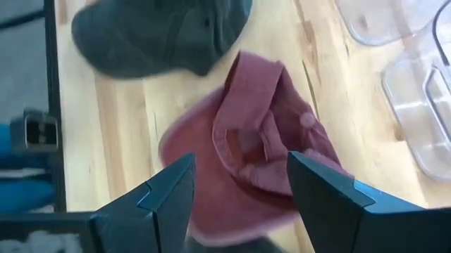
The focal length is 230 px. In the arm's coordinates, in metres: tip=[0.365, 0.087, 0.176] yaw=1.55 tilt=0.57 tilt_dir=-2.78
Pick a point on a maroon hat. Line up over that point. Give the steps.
Maroon hat: at (265, 152)
Spot straight below the gripper: (265, 165)
Gap right in the picture ≈ 0.000 m
Gap up in the picture ≈ 0.015 m
Picture right, in the arm's axes = (cos(yaw), sin(yaw)) = (cos(1.55), sin(1.55)) = (0.021, 1.000)
Picture up, in the arm's axes = (-sin(yaw), cos(yaw)) = (-1.000, 0.021)
Move = gap right * picture right + gap up * picture up = 0.000 * (0.021, 1.000) + 0.015 * (-1.000, 0.021) = (-0.015, 0.000) m
New position = tip + move = (0.365, 0.087) + (-0.015, 0.000) = (0.350, 0.087) m
Distance to move = sqrt((-0.015)^2 + 0.000^2) = 0.015 m
Lined up before moving (within 0.02 m)? 0.015 < 0.02, so yes
